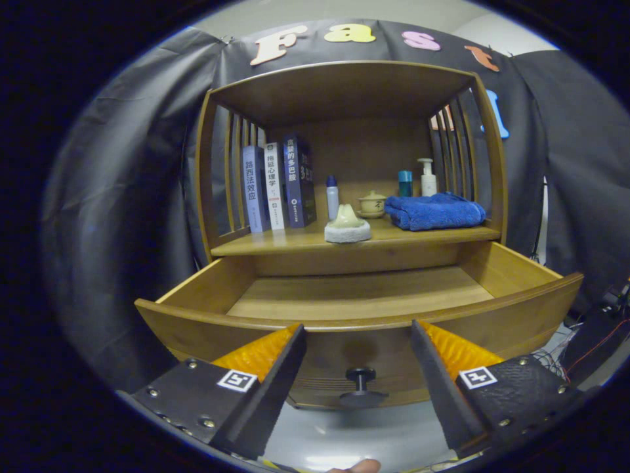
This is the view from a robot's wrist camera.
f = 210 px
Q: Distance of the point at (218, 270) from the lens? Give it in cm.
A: 37 cm
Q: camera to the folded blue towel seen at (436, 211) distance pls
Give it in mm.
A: 325 mm
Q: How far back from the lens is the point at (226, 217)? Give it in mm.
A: 749 mm
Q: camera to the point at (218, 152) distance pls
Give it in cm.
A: 69 cm
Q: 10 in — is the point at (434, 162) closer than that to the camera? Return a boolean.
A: False
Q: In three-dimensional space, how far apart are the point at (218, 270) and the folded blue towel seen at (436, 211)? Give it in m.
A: 0.41 m
